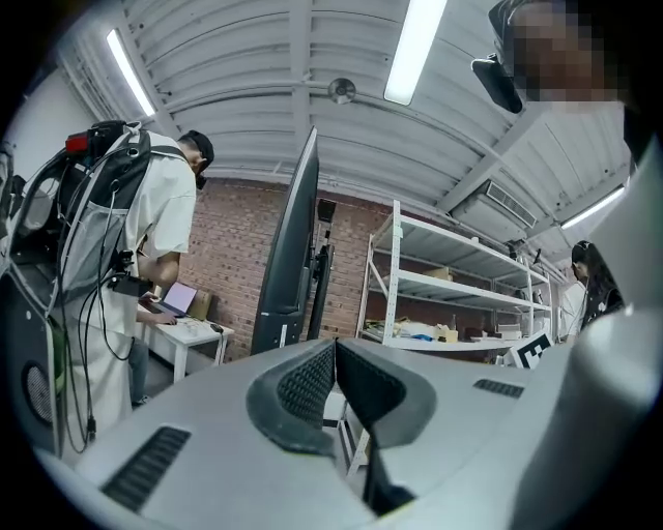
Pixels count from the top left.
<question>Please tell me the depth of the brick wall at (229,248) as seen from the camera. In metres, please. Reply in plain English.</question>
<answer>About 1.54 m.</answer>
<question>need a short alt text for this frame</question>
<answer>Gripper's fisheye view of a brick-walled workspace</answer>
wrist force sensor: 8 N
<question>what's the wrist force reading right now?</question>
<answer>The wrist force sensor reads 8 N.</answer>
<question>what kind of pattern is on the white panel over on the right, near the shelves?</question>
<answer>It has a blocky black-and-white pattern, like a fiducial marker.</answer>
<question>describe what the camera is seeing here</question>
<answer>A fisheye view from a gripper shows a workshop-like room with a brick wall, white metal shelving, a big screen seen edge-on, a small desk with a laptop, and a few people, one wearing a backpack full of cables.</answer>
